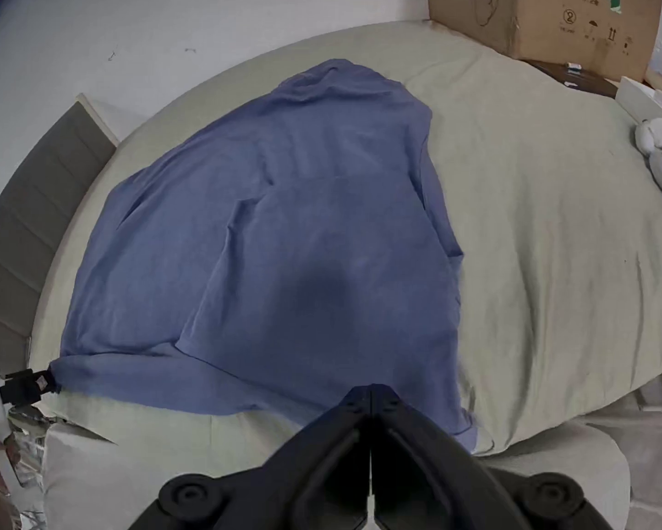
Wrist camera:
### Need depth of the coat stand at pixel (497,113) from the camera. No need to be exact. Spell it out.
can't see any coat stand

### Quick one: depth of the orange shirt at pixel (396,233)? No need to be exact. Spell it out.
no orange shirt visible

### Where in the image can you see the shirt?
(284,238)

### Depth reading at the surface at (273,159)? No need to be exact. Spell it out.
twelve inches

